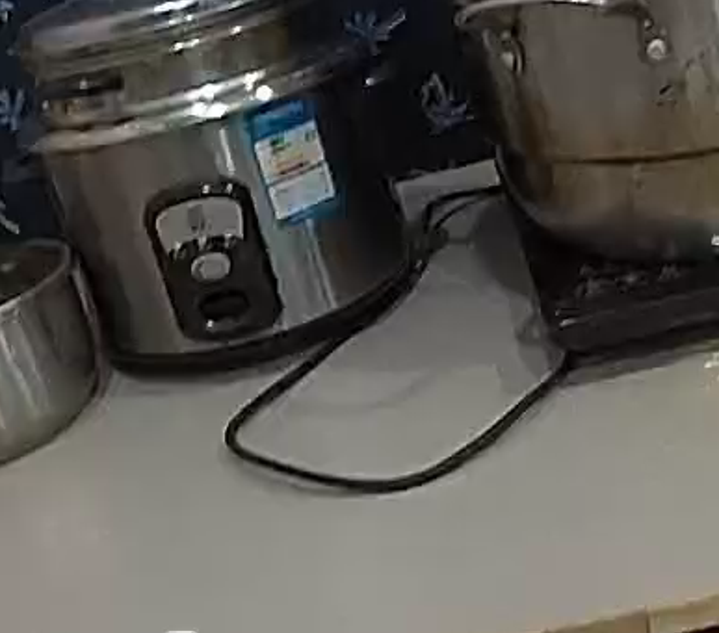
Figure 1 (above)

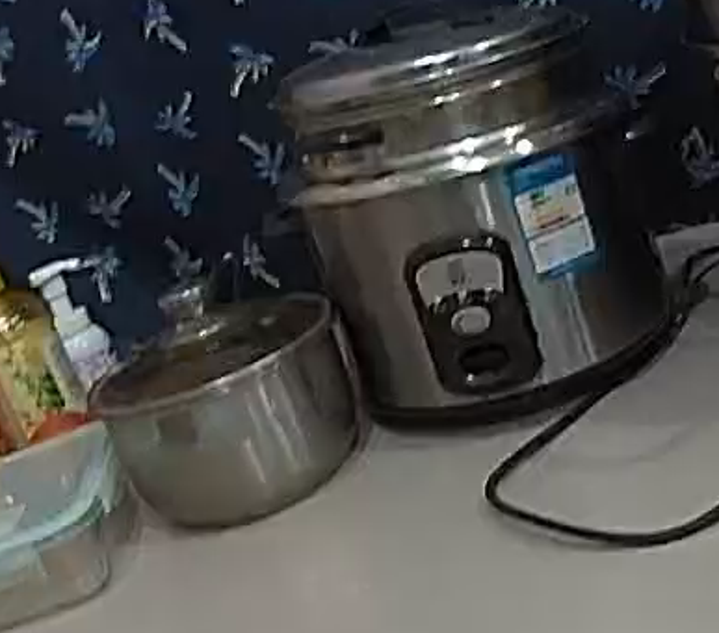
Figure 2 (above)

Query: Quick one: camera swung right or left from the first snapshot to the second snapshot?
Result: left
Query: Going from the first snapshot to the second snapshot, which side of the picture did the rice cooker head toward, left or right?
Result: right
